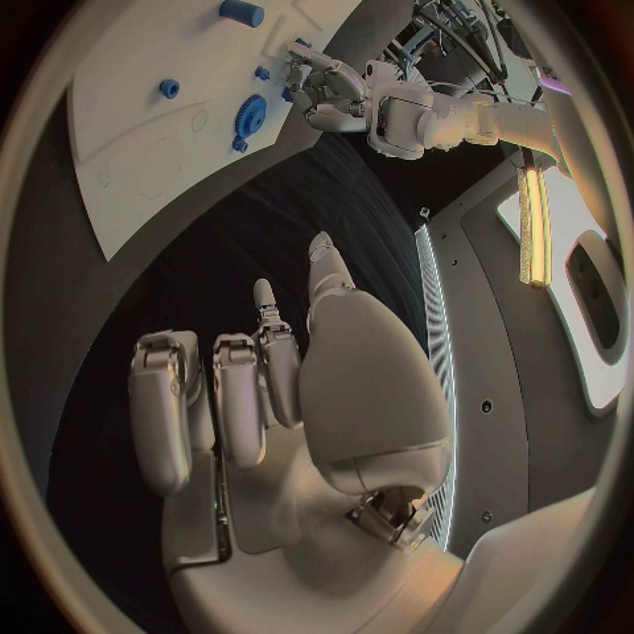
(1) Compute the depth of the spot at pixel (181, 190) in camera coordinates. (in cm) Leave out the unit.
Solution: 19
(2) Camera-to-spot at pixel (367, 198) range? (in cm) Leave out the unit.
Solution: 162
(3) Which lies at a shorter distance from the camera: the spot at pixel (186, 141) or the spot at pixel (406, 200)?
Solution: spot at pixel (186, 141)
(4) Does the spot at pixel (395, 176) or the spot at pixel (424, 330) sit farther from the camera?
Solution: spot at pixel (395, 176)
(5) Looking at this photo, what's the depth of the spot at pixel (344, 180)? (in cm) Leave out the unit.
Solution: 142
